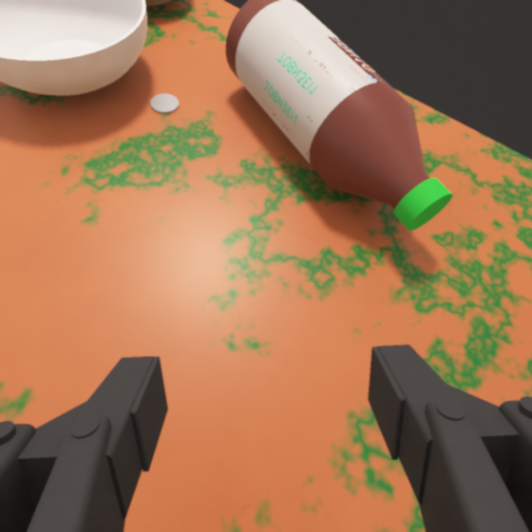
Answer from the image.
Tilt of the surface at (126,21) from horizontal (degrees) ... 53
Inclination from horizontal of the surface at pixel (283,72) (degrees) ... 55
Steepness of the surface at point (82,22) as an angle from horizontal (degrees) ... 40
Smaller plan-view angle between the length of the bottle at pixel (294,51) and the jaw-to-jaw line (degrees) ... 61
